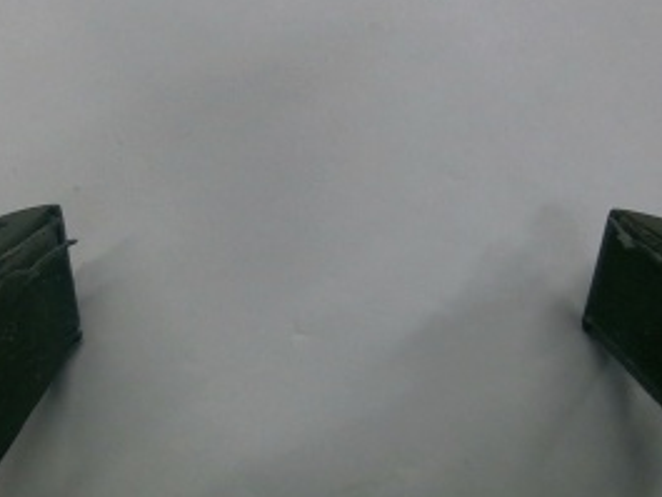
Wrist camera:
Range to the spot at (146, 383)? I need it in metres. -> 0.091 metres
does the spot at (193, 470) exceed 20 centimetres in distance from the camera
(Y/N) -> N
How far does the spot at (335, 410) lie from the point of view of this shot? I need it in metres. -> 0.092 metres
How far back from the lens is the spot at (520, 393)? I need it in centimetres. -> 9.6 centimetres
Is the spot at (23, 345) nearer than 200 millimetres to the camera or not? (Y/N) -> Y
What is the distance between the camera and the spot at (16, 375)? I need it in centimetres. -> 7.0 centimetres
